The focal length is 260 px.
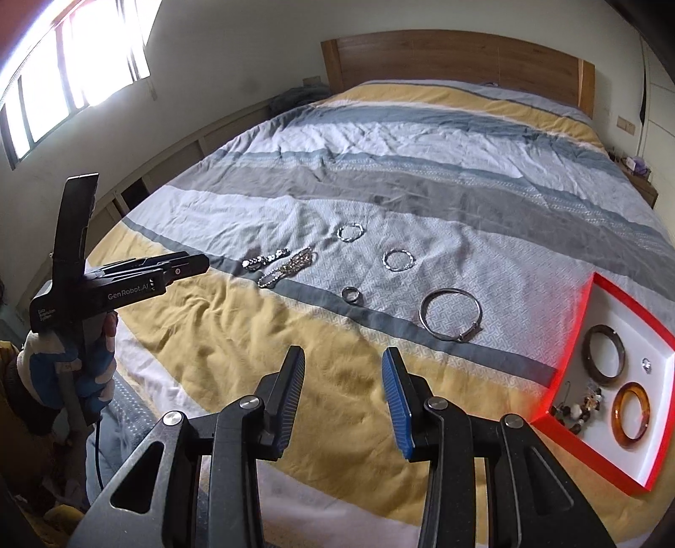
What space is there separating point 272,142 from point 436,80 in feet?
3.273

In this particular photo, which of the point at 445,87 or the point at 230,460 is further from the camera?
the point at 445,87

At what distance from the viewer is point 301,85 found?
5.519 feet

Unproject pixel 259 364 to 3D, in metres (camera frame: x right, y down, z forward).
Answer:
(-0.088, 0.081, 0.255)

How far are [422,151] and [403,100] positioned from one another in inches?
29.77

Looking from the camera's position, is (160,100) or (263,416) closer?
(263,416)

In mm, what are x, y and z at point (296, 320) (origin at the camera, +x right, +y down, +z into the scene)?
(-53, 38, 289)

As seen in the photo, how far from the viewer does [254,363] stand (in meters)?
0.256

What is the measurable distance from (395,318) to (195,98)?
1.780 m

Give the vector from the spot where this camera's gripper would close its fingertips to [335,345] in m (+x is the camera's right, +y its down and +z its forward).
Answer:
(-0.010, 0.023, 0.132)

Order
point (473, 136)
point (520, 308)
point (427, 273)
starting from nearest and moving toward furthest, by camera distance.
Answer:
point (520, 308) → point (427, 273) → point (473, 136)

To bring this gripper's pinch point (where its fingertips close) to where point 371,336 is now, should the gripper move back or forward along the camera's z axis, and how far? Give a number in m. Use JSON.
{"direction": "forward", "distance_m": 0.136}

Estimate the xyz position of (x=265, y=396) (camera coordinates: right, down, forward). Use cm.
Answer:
(-2.6, 3.7, 8.1)

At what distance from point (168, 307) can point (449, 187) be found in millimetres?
530

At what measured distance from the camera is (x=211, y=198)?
1.876 feet

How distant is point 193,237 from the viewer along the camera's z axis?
463 mm

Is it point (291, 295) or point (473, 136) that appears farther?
point (473, 136)

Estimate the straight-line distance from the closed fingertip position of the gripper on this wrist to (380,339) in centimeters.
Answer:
13.8

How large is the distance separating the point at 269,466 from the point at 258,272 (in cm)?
25.4

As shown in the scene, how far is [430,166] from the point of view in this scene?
1.667 ft

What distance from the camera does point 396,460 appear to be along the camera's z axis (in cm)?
17.8

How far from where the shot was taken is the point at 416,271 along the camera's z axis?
313 millimetres

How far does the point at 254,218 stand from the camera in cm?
45.6

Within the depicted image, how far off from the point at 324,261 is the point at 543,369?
0.296 metres

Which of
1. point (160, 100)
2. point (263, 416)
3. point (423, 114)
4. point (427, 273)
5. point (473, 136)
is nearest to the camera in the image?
point (263, 416)

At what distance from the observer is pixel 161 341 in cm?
30.1

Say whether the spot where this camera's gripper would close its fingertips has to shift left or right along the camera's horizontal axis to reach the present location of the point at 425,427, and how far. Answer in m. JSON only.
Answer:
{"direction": "right", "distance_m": 0.025}
